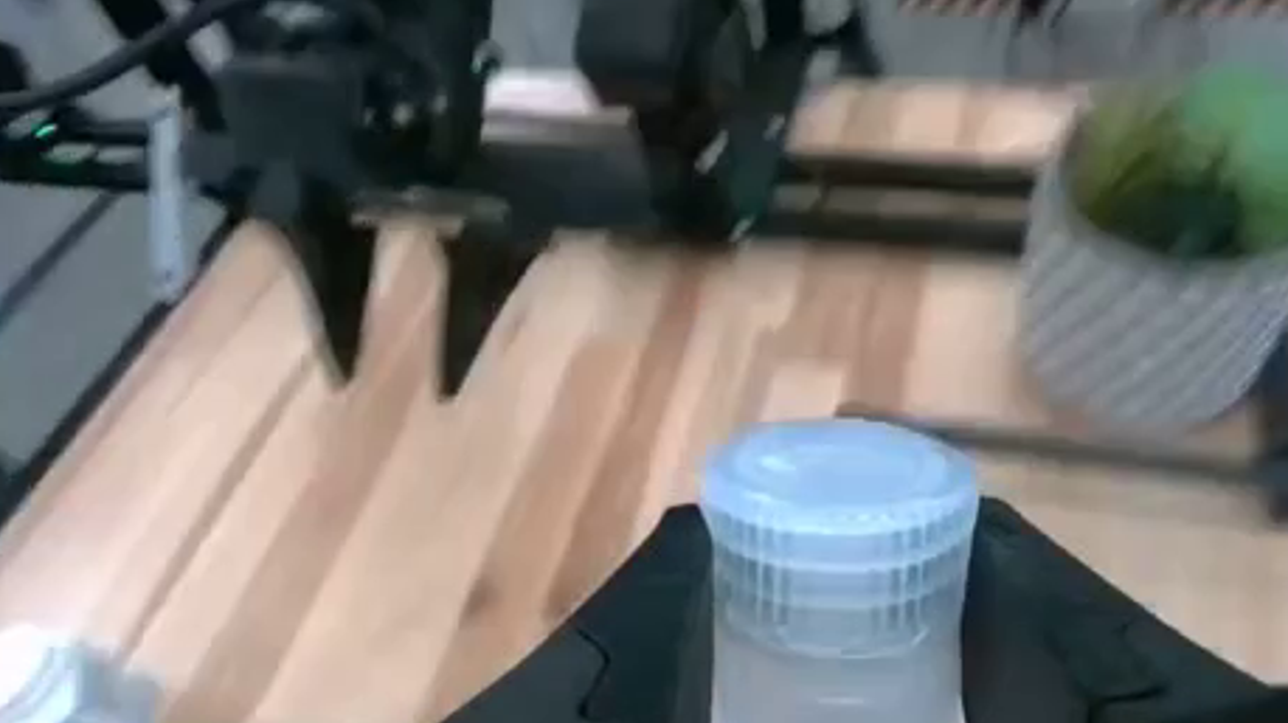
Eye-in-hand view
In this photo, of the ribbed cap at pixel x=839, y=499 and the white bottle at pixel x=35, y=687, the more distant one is the white bottle.
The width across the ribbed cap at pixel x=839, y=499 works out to 2.6 cm.
